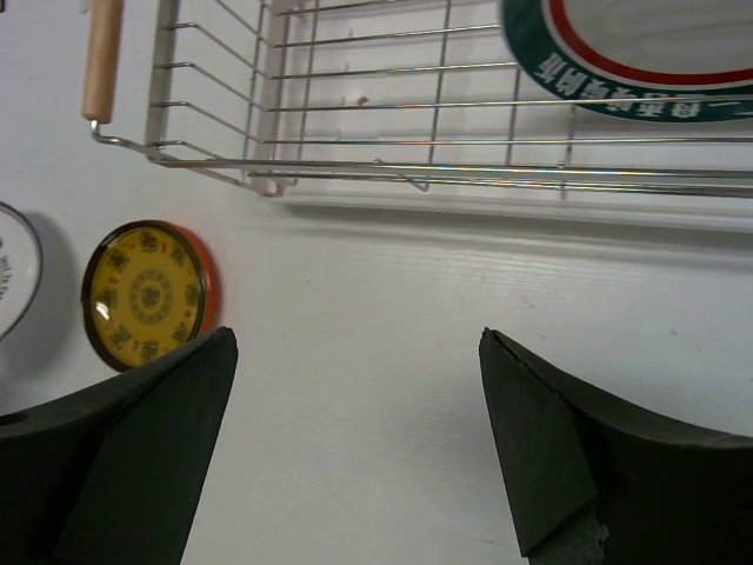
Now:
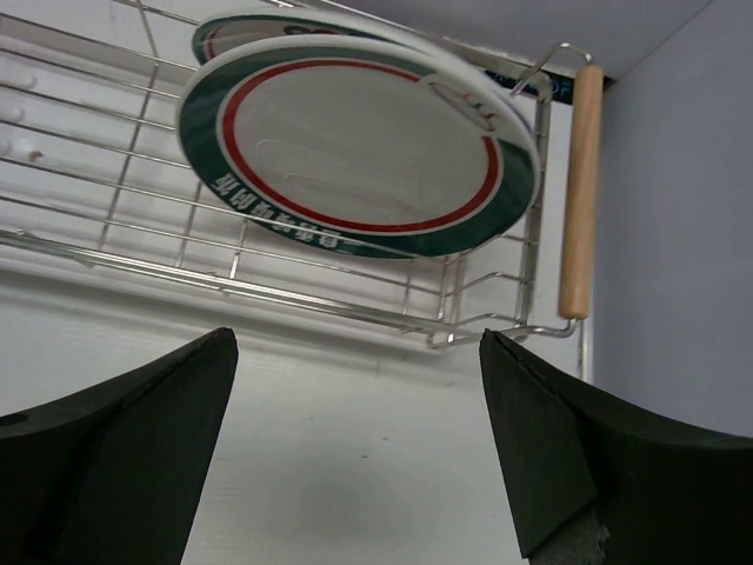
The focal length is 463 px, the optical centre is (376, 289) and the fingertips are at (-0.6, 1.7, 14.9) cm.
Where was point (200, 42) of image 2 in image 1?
out of view
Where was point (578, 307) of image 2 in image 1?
out of view
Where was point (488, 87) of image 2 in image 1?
out of view
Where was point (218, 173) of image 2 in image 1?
[541, 57]
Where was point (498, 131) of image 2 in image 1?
out of view
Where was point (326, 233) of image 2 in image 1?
[683, 99]
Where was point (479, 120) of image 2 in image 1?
out of view
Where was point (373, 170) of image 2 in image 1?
out of view
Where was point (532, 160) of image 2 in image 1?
out of view
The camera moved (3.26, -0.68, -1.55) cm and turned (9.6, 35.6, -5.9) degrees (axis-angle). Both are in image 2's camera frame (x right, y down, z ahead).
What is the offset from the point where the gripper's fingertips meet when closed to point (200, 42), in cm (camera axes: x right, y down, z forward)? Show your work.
Match in image 1: out of view, so can't triangulate
Depth ≈ 22.6 cm
Right of the camera ≈ -8.7 cm
Down from the camera ≈ -12.2 cm
From the fingertips = (right, down, depth) − fingertips = (-8.7, -12.2, 22.6) − (-0.6, 1.7, 14.9) = (-8.1, -13.9, 7.7) cm
Is that point where the fingertips would close? no
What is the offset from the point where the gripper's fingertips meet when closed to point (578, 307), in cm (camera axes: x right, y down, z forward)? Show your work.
Match in image 1: out of view, so can't triangulate
Depth ≈ 22.4 cm
Right of the camera = (x − centre x) × depth / focal length = (578 − 376) × 22.4 / 463 = 9.8 cm
Down from the camera = (y − centre y) × depth / focal length = (307 − 289) × 22.4 / 463 = 0.9 cm
From the fingertips = (right, down, depth) − fingertips = (9.8, 0.9, 22.4) − (-0.6, 1.7, 14.9) = (10.4, -0.8, 7.5) cm
Is that point where the fingertips would close? no
